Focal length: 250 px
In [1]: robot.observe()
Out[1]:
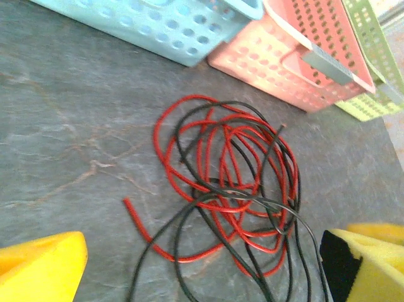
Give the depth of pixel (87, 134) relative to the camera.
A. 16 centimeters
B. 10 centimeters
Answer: A
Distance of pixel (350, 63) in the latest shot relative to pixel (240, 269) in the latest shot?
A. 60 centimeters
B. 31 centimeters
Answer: B
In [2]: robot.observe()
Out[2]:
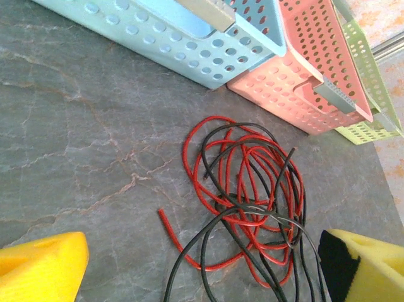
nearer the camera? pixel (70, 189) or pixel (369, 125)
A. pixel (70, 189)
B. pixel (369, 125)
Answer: A
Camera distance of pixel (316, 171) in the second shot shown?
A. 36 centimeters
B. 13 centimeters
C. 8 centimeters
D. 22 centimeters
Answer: A
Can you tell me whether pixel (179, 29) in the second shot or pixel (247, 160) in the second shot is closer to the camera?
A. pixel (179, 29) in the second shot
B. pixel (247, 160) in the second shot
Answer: A
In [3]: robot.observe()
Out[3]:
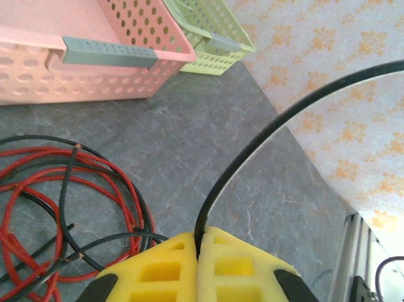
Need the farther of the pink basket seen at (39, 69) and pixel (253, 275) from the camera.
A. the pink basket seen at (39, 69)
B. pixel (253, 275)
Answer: A
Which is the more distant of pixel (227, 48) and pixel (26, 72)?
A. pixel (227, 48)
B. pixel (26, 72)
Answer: A
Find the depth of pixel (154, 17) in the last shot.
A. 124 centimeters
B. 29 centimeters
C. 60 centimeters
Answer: B
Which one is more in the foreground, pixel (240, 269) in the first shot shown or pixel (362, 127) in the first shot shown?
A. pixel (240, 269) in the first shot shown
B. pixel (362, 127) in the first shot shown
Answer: A
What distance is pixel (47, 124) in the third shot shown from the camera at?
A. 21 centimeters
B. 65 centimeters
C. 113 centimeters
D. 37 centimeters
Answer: A
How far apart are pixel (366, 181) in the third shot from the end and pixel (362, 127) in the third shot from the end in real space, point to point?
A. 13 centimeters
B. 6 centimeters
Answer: A
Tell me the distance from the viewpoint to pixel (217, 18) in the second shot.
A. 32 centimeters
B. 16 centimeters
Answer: B
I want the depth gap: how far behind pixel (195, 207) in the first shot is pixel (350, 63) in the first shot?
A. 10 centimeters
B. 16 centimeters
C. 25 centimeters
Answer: B
